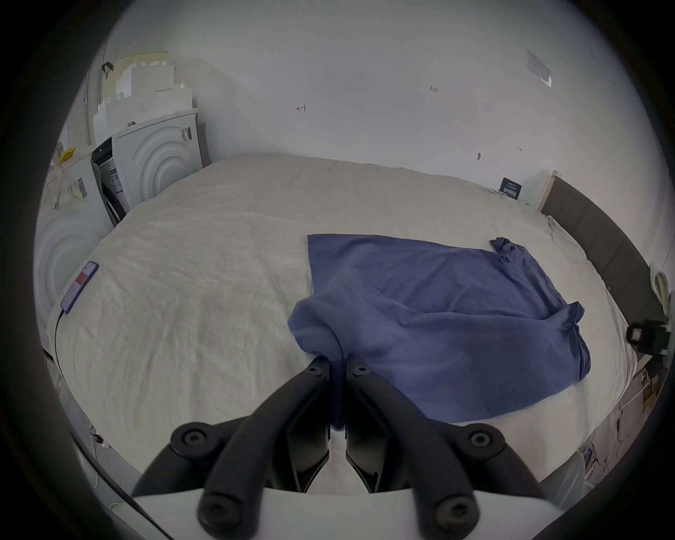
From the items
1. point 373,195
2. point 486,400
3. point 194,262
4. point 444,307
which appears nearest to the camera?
point 486,400

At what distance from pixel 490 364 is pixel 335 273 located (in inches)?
10.31

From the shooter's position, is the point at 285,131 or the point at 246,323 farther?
the point at 285,131

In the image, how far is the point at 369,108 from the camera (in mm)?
759

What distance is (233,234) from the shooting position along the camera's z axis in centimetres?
36.2

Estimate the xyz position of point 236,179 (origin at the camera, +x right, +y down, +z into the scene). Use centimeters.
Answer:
(-35.7, -32.1, 59.1)

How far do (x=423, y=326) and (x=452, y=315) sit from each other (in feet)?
0.16

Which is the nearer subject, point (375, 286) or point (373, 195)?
point (375, 286)

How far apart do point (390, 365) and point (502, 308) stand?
25.6 cm

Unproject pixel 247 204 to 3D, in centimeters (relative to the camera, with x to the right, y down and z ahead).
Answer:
(-22.8, -16.6, 45.1)

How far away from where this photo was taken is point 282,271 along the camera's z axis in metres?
0.30

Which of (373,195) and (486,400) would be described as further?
(373,195)

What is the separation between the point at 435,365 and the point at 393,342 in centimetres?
5.9

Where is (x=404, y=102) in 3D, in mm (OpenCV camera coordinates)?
(326, -824, 709)

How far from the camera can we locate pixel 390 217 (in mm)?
459

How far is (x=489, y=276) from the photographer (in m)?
0.33

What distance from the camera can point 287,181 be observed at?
1.934 feet

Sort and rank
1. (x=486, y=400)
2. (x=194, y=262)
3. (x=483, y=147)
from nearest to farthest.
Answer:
1. (x=486, y=400)
2. (x=194, y=262)
3. (x=483, y=147)

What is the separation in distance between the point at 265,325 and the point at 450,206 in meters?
0.65

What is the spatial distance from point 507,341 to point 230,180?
2.737 feet

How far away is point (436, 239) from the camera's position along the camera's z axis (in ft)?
1.35

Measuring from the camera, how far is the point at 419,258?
0.34 metres

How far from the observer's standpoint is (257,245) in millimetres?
345
